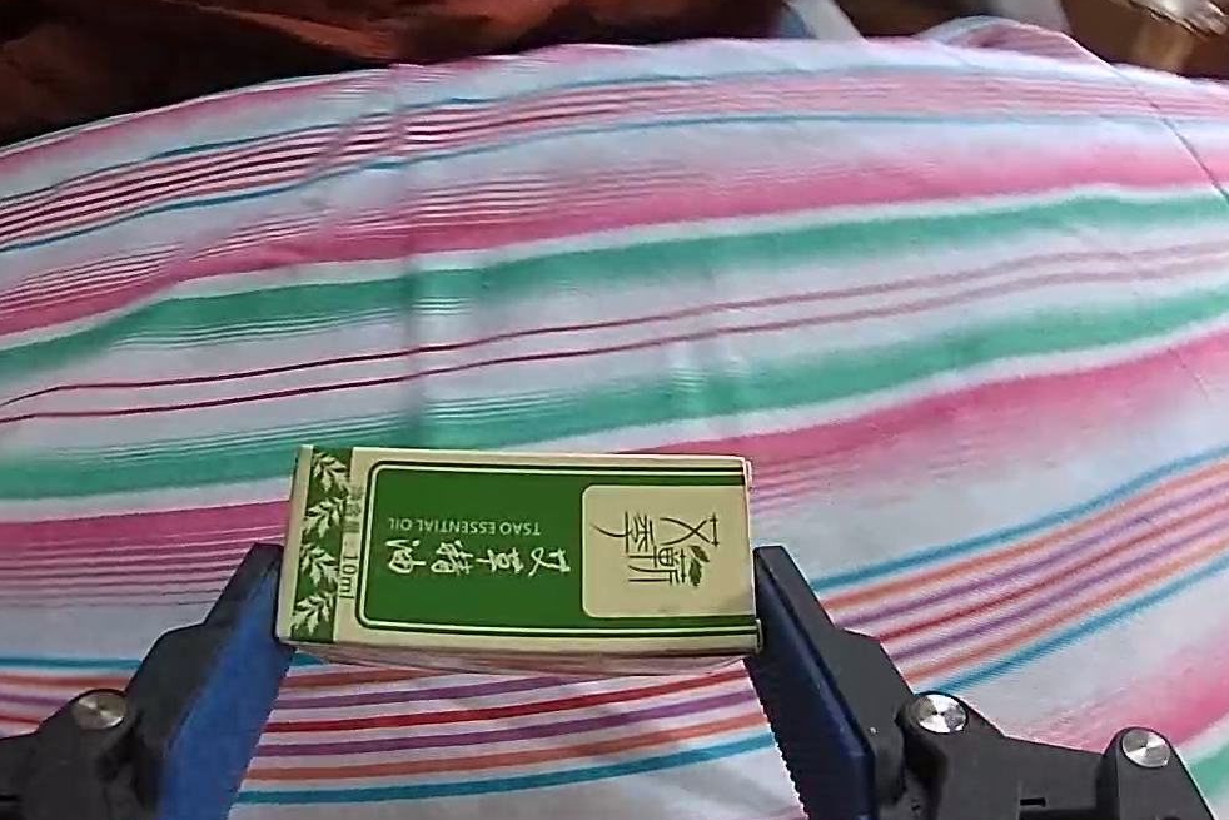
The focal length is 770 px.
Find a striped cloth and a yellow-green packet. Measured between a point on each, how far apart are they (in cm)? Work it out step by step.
Striped cloth: at (1106, 399), depth ≈ 16.9 cm
Yellow-green packet: at (439, 557), depth ≈ 10.6 cm
Difference in the image plane ≈ 17.7 cm
Depth difference = 16.9 − 10.6 = 6.3 cm
Distance = √(difference in the image plane² + depth difference²) = √(17.7² + 6.3²) = 18.8 cm
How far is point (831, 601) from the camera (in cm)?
15.0
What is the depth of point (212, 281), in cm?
21.3
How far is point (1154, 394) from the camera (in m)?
0.168
